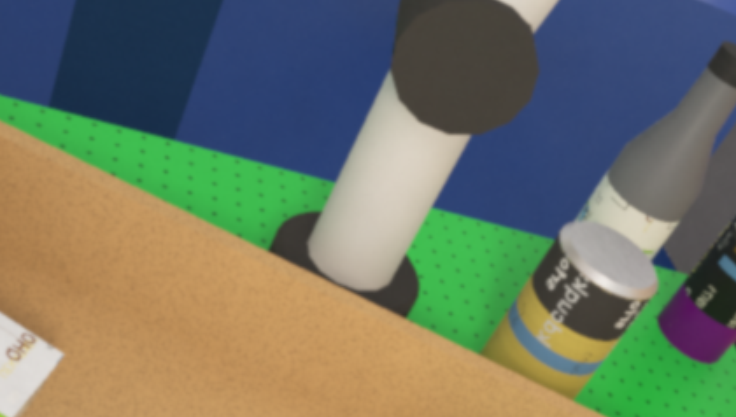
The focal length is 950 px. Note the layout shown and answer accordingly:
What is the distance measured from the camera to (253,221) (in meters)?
0.64

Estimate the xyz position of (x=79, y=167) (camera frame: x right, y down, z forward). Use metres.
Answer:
(-0.146, -0.021, 0.495)

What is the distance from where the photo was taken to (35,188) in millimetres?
502

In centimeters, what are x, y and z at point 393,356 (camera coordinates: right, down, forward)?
(1.4, 7.9, 50.2)

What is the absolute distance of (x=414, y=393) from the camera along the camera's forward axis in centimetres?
51.1

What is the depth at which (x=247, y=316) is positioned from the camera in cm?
51.1

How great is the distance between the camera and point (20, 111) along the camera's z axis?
0.64m

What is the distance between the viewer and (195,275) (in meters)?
0.51

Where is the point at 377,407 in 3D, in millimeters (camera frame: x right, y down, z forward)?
(6, 110, 522)

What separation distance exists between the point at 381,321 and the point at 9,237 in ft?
0.67

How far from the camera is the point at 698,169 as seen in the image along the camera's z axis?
607mm

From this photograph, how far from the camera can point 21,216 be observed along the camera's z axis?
513 millimetres

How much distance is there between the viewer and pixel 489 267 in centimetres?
71.1
